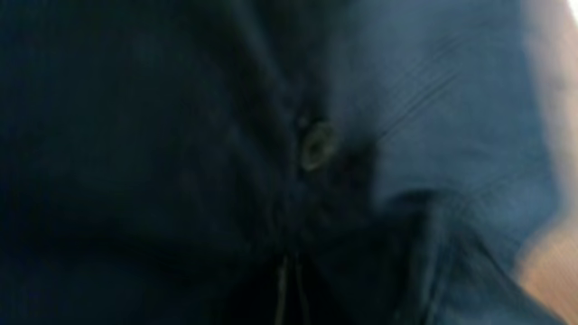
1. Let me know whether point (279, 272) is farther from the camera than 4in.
No.
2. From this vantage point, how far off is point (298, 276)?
Looks like 8cm.
